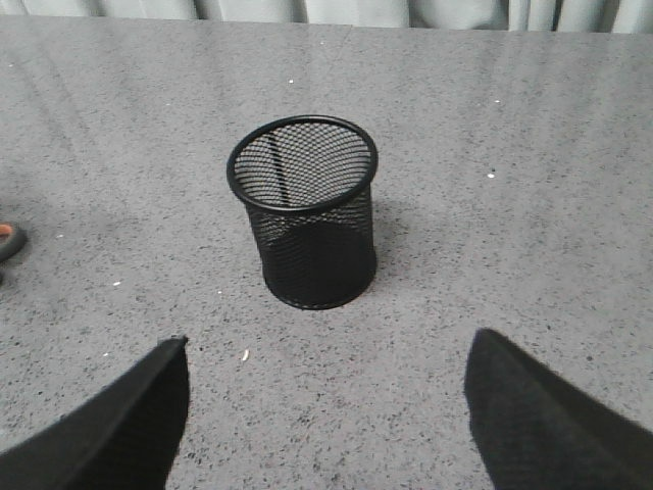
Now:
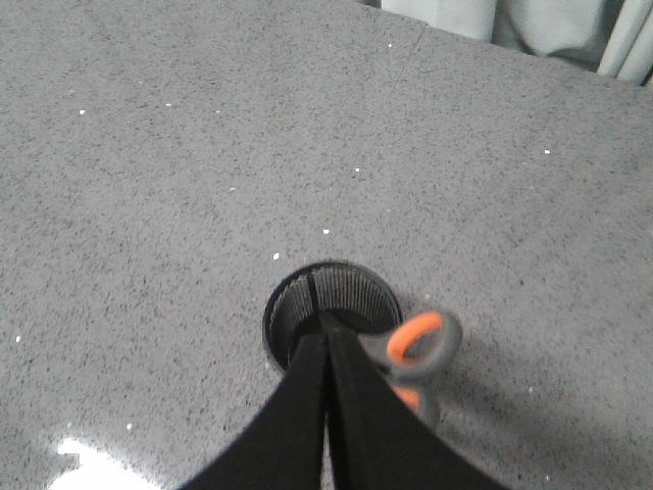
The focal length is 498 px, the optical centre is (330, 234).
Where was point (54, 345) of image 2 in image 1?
out of view
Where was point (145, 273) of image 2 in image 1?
[100, 229]
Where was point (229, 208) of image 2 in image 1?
[186, 168]
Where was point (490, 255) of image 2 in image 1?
[454, 156]
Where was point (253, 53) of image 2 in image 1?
[198, 64]
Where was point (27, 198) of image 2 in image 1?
out of view
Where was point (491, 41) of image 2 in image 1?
[411, 29]
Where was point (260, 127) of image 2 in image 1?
[211, 108]
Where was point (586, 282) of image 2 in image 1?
[552, 158]
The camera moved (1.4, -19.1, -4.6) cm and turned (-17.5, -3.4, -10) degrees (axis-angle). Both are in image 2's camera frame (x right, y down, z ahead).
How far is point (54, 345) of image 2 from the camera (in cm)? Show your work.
In image 1: out of view, so can't triangulate
Depth ~ 41.2 cm
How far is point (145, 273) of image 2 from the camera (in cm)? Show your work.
In image 1: (100, 229)
Lens distortion: small
With the camera's turn undone = (100, 229) rotated by (17.5, 3.4, 10) degrees = (140, 34)
Shift in y = 34 - 273 = -239 px
Pixels from centre = 34 - 234 = -200 px
Depth = (focal length * move down - pixels from centre * move ahead) / shift = (498 * (-19.1) - (-200) * (-4.6)) / (-239) = (-9511.8 - 920) / (-239) = -10431.8 / (-239) = 43.6 cm
